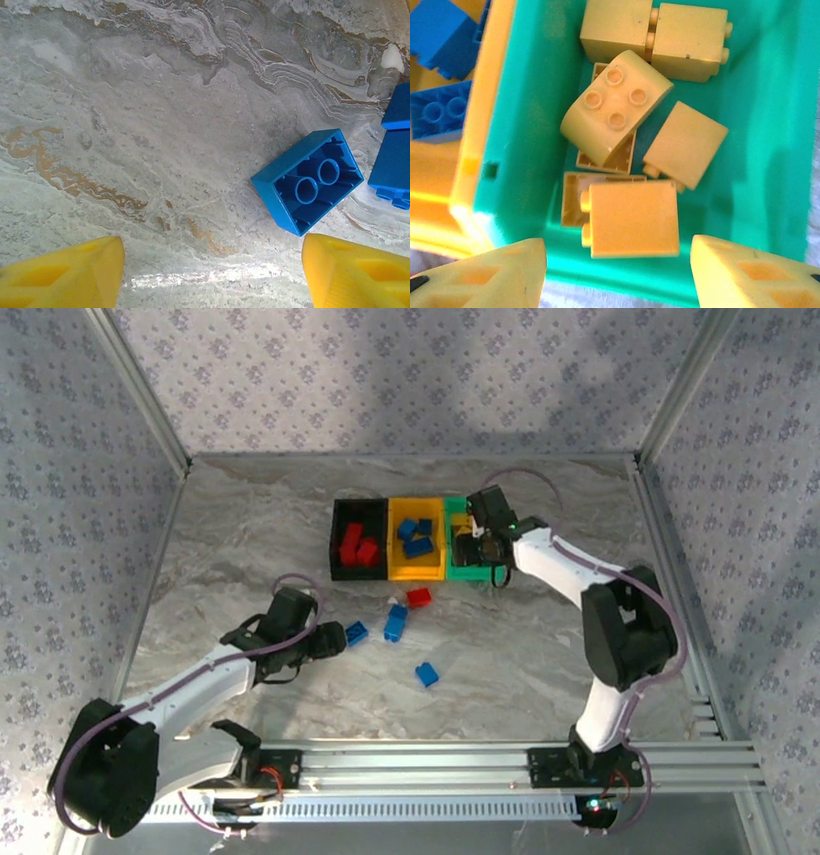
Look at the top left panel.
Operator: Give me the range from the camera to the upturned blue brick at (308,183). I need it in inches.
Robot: 4.9 inches.
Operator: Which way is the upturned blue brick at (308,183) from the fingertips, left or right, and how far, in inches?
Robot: Right: 1.9 inches.
